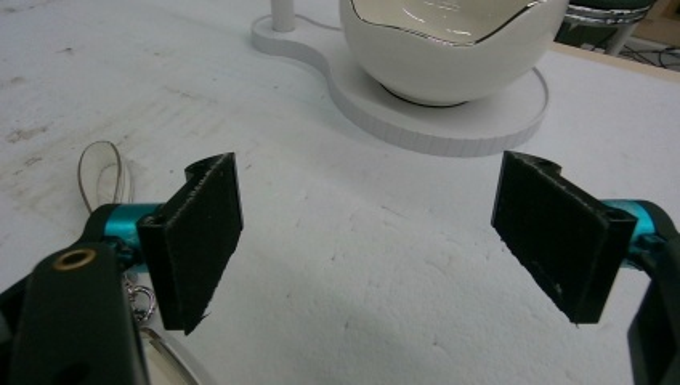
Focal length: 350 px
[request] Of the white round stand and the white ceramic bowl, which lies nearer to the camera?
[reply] white ceramic bowl
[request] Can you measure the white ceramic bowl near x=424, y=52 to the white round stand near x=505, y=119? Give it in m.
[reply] 0.085
